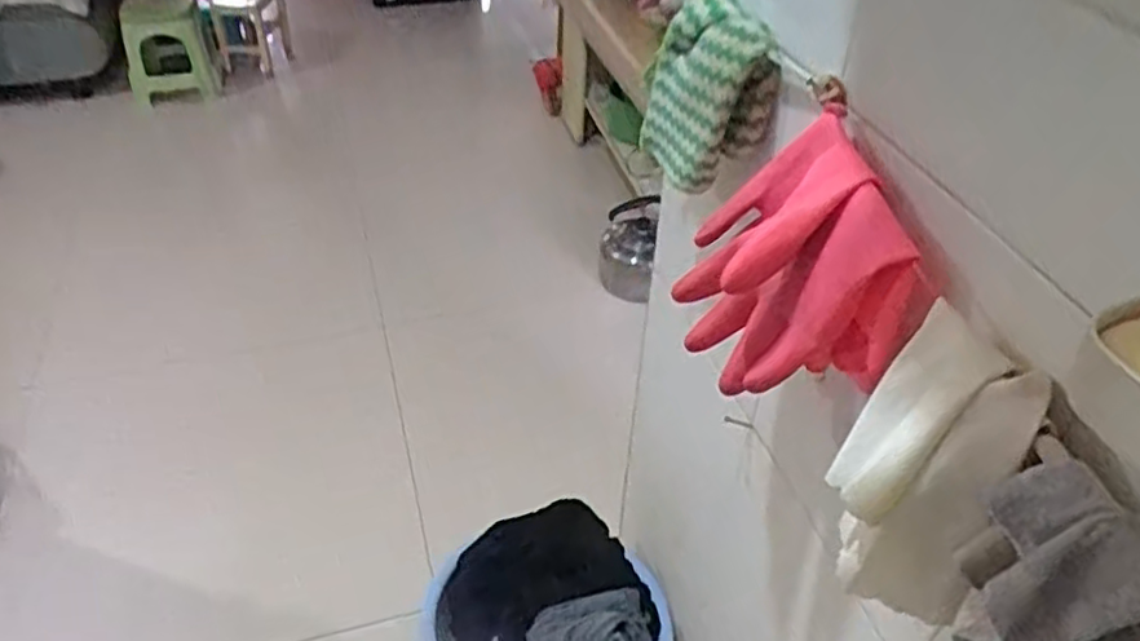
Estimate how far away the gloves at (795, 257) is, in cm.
54.1
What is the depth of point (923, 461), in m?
0.398
